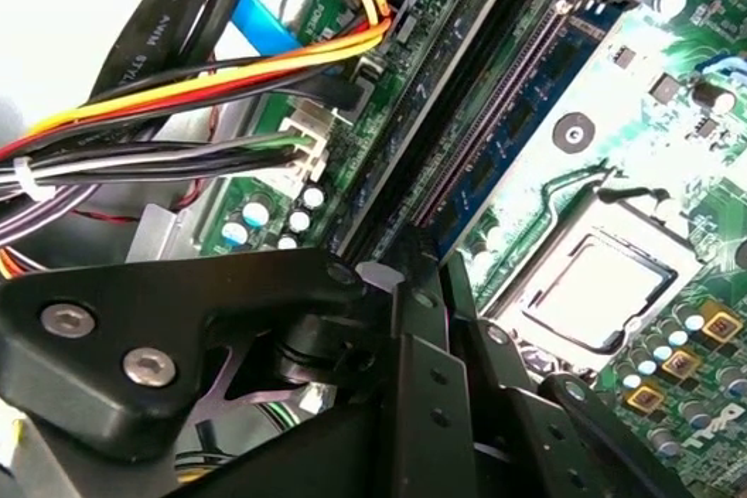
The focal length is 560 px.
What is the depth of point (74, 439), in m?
0.069
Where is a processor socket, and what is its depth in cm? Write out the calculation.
Location: (603, 276)
Edge pixels: (539, 347), (653, 220)
Size in pixels = √((653 − 539)² + (347 − 220)²) = 171 px
Physical size ≈ 5.5 cm
Depth = focal length × physical size / size in pixels = 560 × 5.5 / 171 = 18.0 cm
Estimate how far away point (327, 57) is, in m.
0.113
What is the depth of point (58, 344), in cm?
6.9
